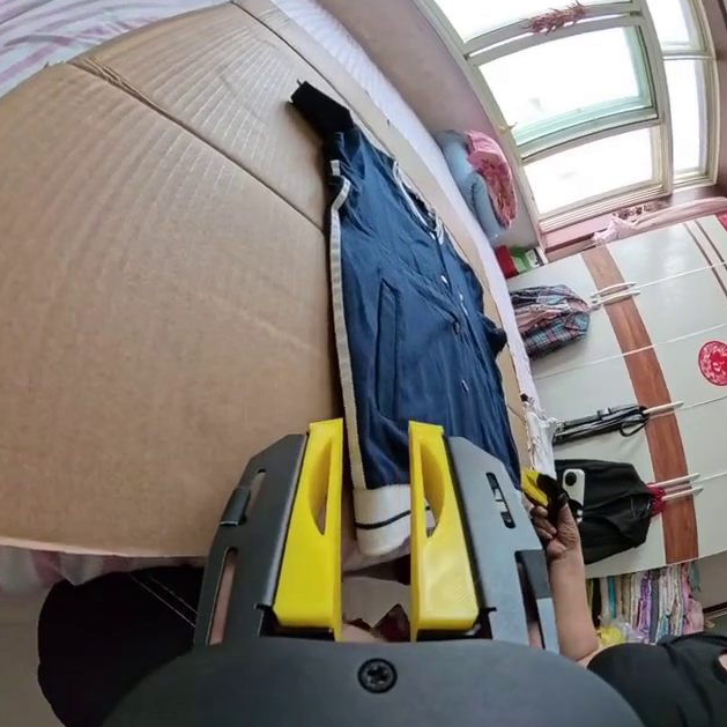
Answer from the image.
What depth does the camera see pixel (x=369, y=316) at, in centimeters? 28.3
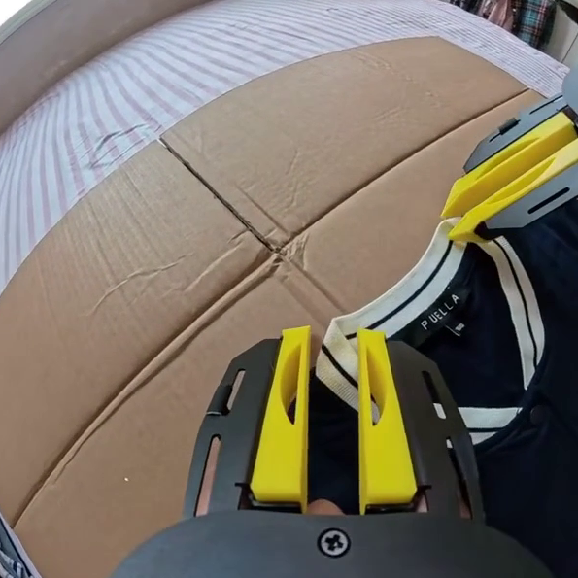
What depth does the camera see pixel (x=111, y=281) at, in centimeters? 24.0
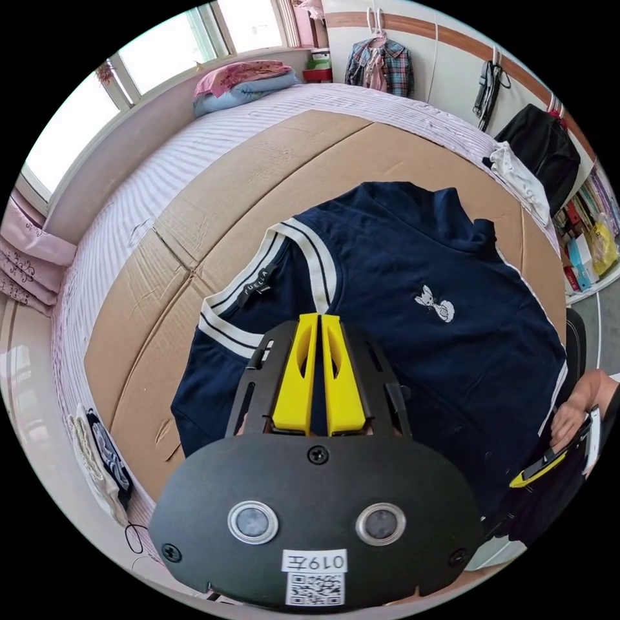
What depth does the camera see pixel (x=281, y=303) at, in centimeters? 22.5
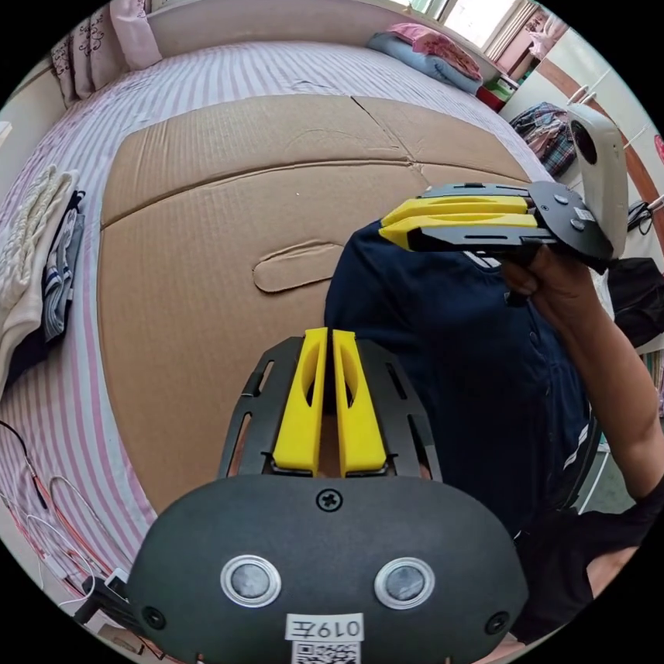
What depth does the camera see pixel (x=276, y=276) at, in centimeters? 20.7
